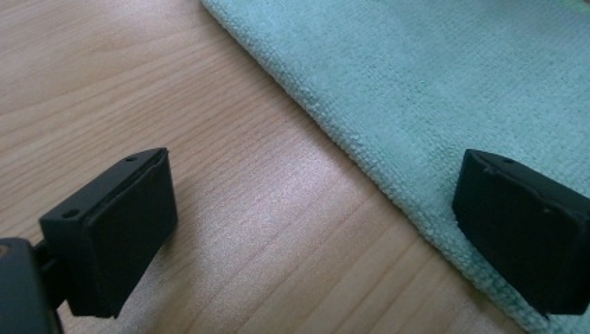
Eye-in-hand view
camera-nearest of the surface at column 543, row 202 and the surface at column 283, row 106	surface at column 543, row 202
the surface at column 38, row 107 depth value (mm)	112
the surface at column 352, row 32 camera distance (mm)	120
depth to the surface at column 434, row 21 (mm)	128
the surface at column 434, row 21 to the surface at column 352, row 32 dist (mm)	39
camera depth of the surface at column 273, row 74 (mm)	110
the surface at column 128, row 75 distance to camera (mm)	119
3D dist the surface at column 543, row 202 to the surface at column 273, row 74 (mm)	86
